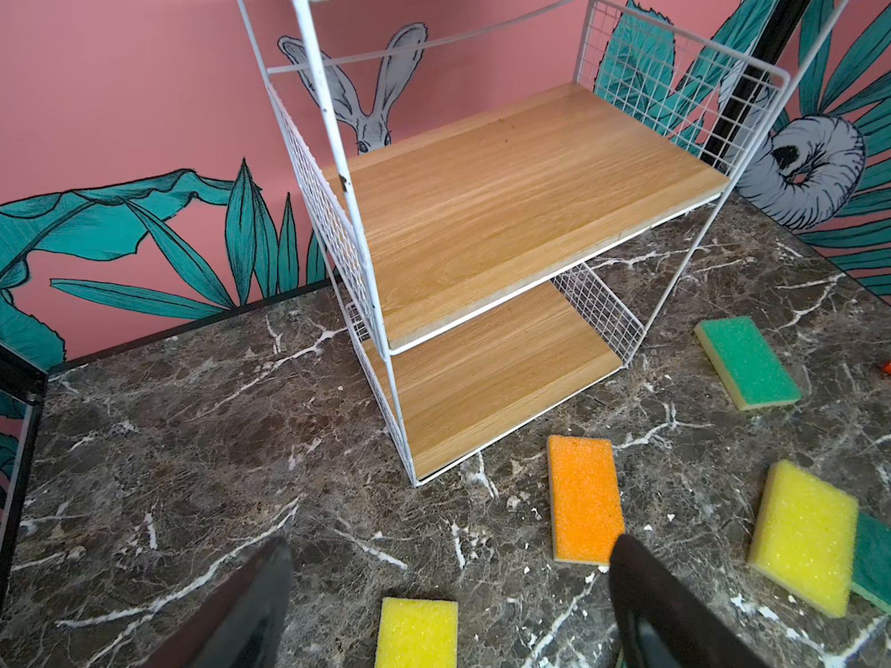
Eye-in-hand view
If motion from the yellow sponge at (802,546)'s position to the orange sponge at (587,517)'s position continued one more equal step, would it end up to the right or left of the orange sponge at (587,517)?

left

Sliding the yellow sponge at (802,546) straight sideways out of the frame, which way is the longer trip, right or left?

left

